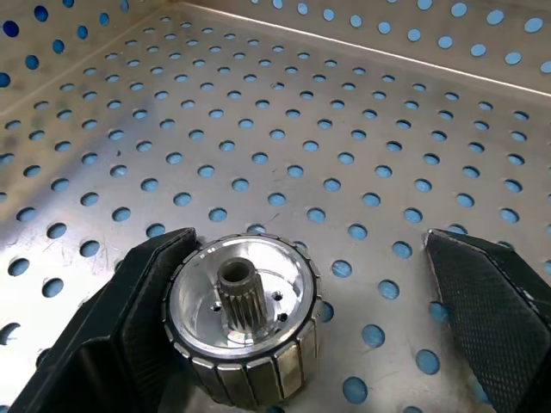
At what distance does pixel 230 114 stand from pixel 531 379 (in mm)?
130

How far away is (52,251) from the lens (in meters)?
0.108

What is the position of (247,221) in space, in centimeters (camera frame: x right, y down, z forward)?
(-0.8, 0.4, 11.5)

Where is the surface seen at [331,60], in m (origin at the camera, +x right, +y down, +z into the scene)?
(0.031, -0.076, 0.172)

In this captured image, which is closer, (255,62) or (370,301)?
(370,301)

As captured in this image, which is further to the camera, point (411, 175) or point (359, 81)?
point (359, 81)

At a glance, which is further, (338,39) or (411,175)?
(338,39)

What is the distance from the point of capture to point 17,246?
109 millimetres

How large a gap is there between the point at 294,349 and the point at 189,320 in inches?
0.92

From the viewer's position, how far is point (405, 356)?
89 millimetres

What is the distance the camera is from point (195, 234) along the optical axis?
105 millimetres

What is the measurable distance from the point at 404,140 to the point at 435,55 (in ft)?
0.203

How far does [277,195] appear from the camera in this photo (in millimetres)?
121

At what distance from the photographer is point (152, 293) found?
0.245ft

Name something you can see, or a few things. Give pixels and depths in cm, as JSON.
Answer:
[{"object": "metal roller", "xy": [245, 325], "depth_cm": 7.2}]

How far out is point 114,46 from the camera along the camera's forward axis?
181 millimetres

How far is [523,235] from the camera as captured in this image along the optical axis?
0.111 m

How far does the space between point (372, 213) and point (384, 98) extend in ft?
0.217
